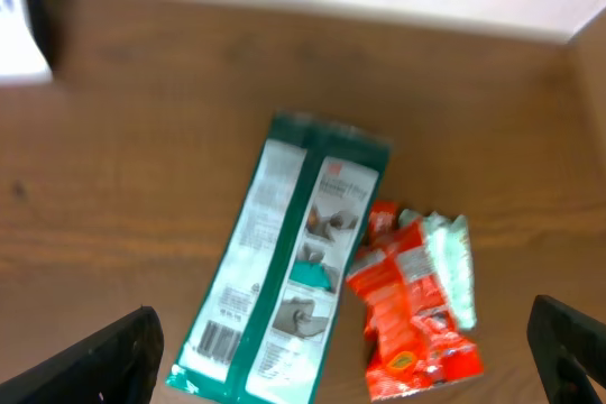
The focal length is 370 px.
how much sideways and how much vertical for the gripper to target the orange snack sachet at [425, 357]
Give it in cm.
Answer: 8.7 cm to the right, then 22.0 cm down
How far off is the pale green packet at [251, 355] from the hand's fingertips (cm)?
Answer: 28.3 cm
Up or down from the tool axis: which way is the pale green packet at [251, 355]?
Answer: down
